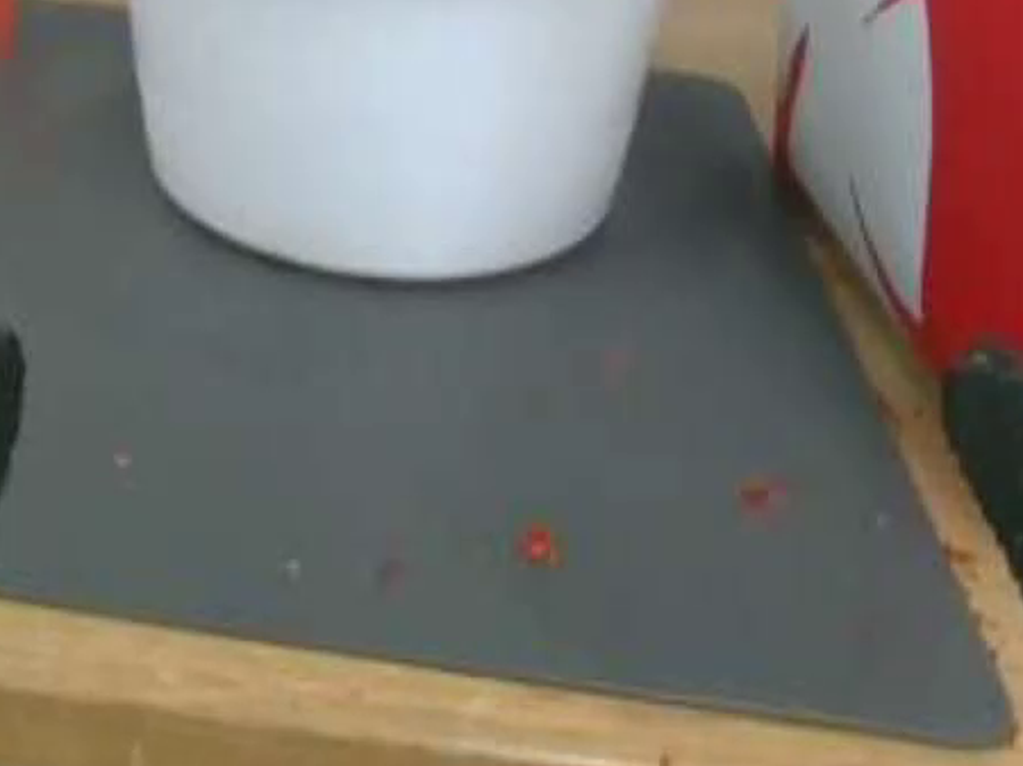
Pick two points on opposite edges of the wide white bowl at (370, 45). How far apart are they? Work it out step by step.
Physical span ≈ 17.7 cm
Opposite edges: (133, 24), (645, 70)
Apparent span = √((645 - 133)² + (70 - 24)²) = 514 px
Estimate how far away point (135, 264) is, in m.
0.38
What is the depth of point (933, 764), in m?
0.22
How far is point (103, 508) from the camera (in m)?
0.27
